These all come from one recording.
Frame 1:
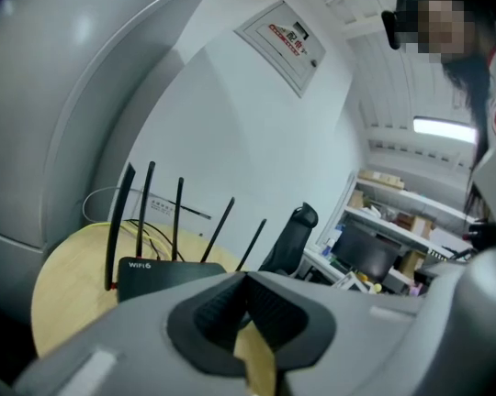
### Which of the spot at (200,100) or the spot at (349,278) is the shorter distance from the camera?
The spot at (349,278)

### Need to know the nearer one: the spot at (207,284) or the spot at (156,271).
The spot at (207,284)

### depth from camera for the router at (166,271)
About 21.3 cm

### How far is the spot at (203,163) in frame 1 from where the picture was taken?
About 49.8 cm

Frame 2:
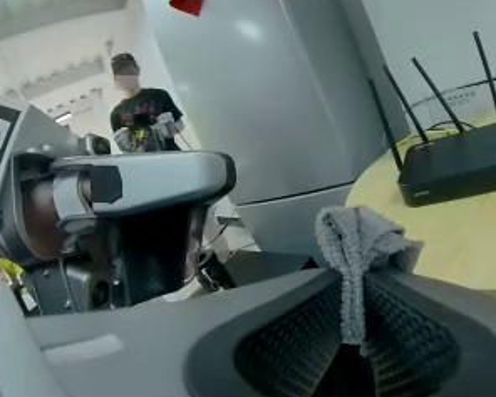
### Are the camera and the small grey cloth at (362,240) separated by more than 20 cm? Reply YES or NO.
NO

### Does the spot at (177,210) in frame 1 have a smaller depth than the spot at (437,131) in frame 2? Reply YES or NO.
YES

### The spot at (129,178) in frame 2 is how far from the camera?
About 13.8 cm

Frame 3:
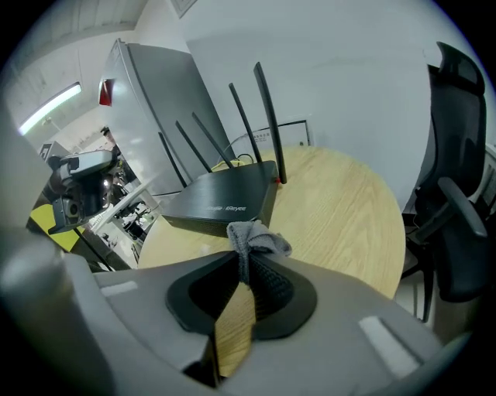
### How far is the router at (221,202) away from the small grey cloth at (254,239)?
About 9.1 cm

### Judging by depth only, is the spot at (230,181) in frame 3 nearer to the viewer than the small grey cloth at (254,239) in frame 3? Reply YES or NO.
NO

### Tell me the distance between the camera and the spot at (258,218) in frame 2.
About 88.1 cm

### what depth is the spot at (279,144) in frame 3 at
About 16.7 cm

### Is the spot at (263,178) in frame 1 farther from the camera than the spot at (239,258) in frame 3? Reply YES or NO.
YES

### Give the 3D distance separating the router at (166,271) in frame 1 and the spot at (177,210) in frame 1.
About 12.0 cm

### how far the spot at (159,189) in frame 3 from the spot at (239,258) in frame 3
About 70.8 cm

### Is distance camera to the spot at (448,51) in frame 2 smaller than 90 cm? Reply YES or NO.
YES

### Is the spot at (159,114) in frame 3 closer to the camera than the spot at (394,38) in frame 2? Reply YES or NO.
YES

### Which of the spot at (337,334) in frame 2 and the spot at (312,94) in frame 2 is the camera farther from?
The spot at (312,94) in frame 2

